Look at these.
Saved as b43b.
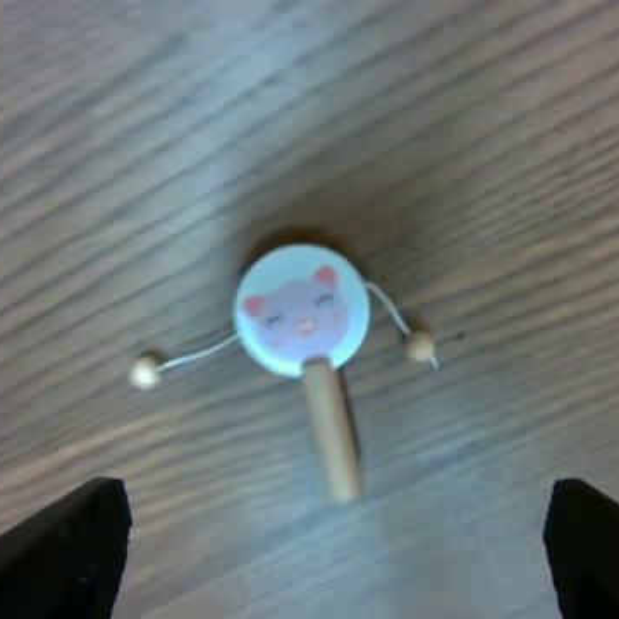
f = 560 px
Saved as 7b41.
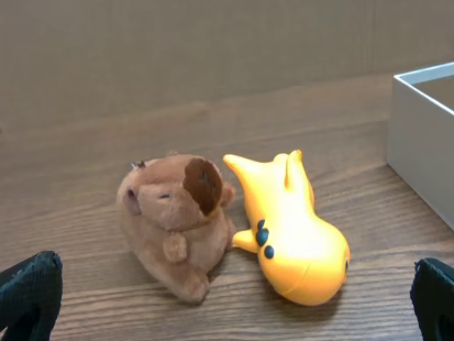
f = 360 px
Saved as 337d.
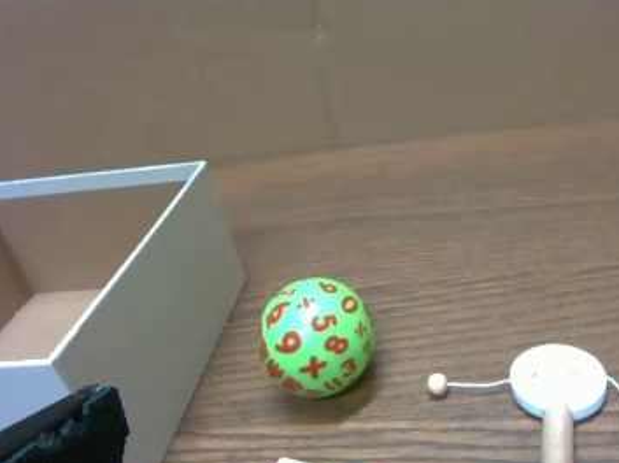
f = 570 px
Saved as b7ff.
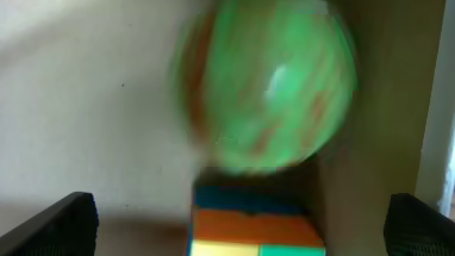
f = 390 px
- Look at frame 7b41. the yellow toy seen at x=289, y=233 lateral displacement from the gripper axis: 3.3 centimeters to the right
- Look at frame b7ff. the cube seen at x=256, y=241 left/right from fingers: 0.8 centimeters to the right
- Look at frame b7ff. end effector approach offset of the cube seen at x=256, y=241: 2.9 centimeters
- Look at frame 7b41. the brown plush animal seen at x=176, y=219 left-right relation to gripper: left
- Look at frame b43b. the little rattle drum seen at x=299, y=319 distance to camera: 20.9 centimeters
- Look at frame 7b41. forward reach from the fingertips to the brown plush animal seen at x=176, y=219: 12.8 centimeters
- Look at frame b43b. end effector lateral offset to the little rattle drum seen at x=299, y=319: 1.1 centimeters to the left
